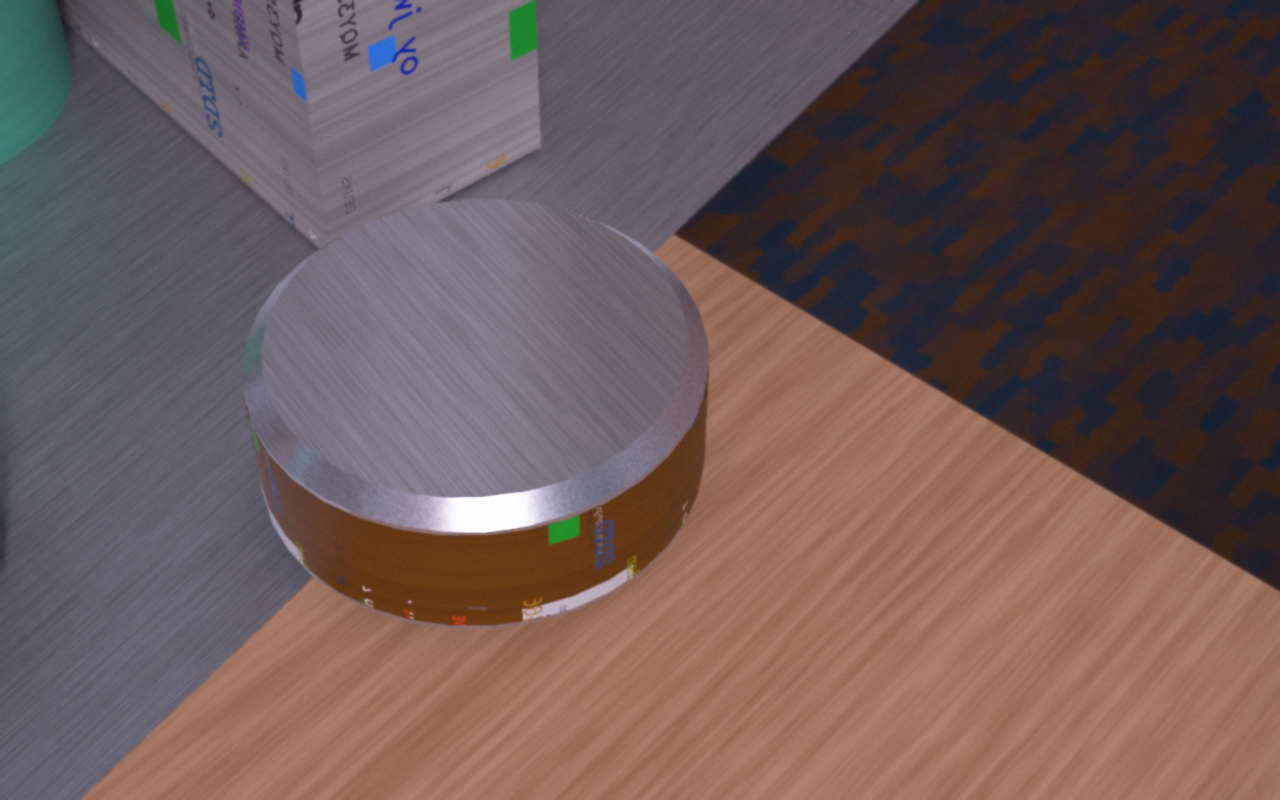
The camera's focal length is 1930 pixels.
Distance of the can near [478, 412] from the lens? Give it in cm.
33.7
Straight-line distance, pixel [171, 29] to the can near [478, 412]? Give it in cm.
14.0
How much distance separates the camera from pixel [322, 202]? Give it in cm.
40.4
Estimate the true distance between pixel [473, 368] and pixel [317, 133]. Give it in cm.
7.6
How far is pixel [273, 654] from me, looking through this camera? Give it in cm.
34.5
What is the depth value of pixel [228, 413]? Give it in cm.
38.4
